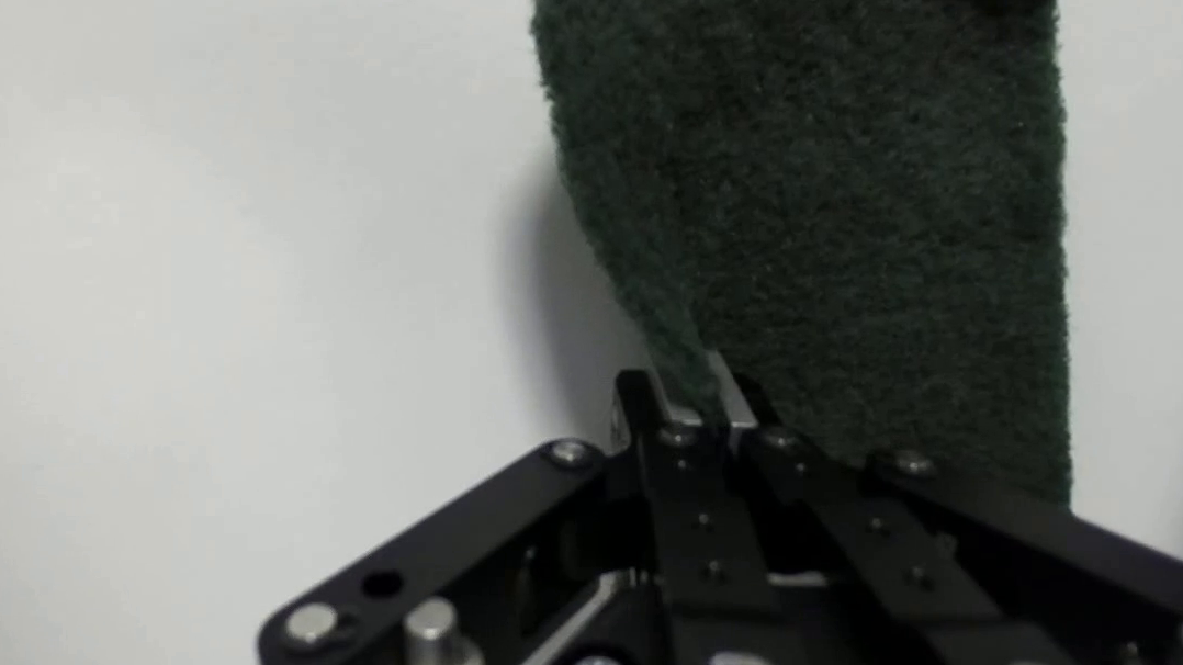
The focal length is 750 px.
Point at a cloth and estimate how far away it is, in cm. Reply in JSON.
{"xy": [864, 188], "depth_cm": 15.3}
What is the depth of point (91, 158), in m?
0.16
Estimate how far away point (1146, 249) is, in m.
0.17
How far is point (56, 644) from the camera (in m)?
0.18
